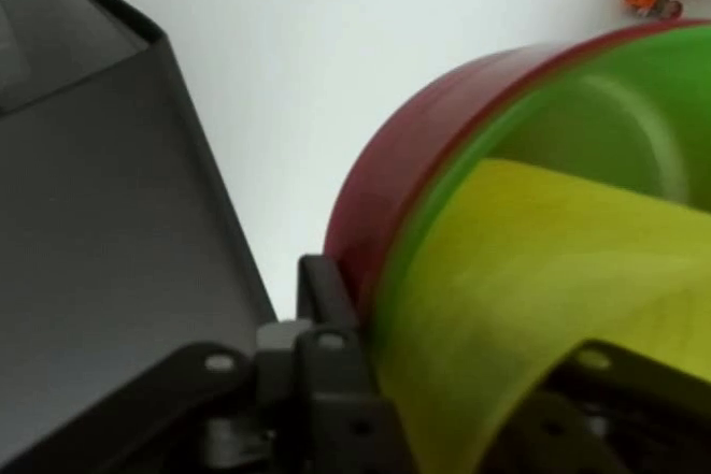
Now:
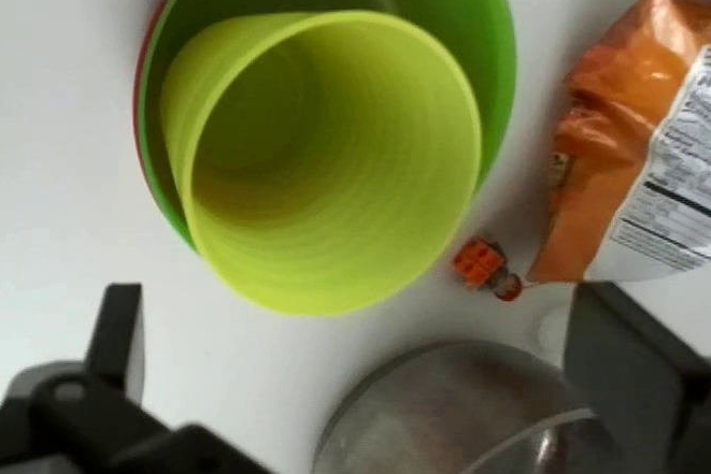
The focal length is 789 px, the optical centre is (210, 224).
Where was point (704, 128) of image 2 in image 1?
out of view
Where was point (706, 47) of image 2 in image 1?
out of view
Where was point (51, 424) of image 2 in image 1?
on the gripper
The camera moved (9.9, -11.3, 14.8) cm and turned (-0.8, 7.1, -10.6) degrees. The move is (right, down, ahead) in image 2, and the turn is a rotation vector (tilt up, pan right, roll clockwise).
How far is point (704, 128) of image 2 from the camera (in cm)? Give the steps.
Match in image 1: out of view, so can't triangulate
Depth by eye ≈ 29.0 cm
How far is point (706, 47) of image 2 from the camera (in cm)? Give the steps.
Match in image 1: out of view, so can't triangulate
Depth by eye ≈ 27.0 cm
